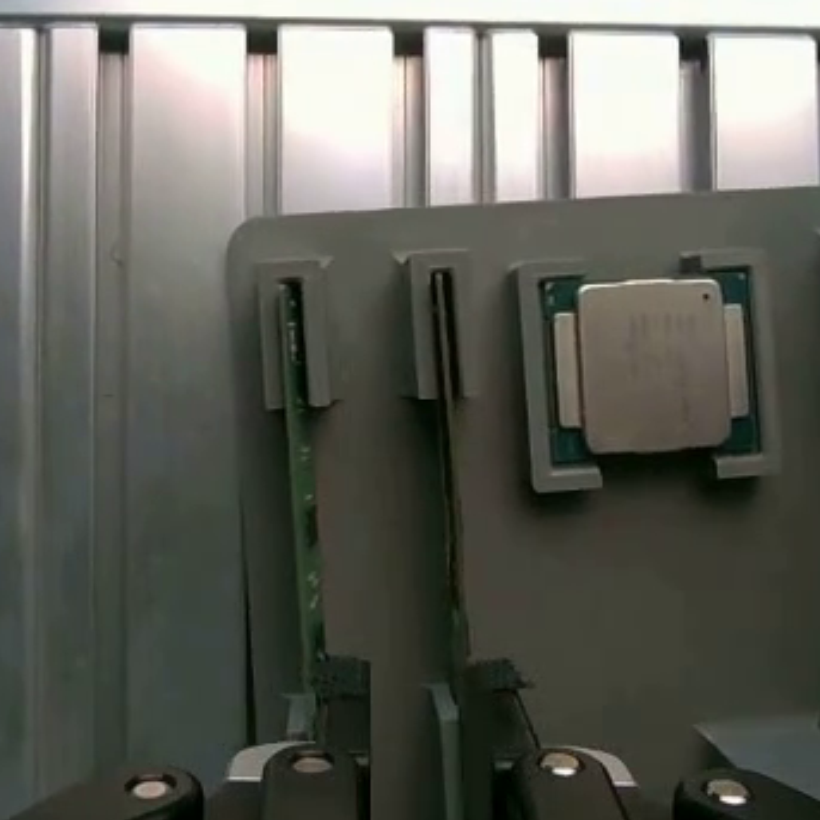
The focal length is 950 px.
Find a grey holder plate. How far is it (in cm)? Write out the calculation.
Location: (668, 598)
Endpoints: (603, 201), (635, 774)
Apparent size = √((635 - 603)² + (774 - 201)²) = 574 px
Real size ≈ 15.1 cm
Distance = focal length · real size / apparent size = 950 · 15.1 / 574 = 25.0 cm
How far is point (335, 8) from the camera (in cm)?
25.8
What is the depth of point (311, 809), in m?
0.10
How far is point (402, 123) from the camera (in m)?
0.26
